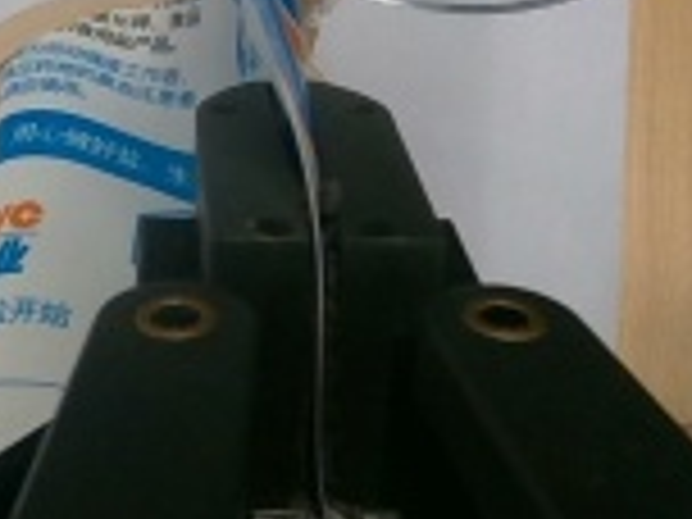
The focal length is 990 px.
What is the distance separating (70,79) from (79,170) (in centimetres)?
1.8

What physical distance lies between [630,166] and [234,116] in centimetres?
21.5

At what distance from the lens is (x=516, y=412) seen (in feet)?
0.233

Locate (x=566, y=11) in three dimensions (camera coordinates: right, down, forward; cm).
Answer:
(6.7, -7.6, 30.9)

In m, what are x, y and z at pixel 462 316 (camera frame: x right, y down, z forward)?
(0.009, 0.004, 0.082)

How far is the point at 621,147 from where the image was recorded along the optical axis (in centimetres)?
30.5

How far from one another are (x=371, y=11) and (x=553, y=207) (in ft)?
0.250

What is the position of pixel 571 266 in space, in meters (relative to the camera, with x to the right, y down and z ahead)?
(0.062, 0.001, 0.289)

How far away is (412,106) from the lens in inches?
11.08

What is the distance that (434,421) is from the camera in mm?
78

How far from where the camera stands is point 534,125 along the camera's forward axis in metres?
0.295

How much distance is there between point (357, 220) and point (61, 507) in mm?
41

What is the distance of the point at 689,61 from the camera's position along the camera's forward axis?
12.84 inches

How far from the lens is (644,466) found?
67 mm

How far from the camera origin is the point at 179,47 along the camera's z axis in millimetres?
148

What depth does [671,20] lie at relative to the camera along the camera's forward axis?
0.327m

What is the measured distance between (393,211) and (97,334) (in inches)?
1.19
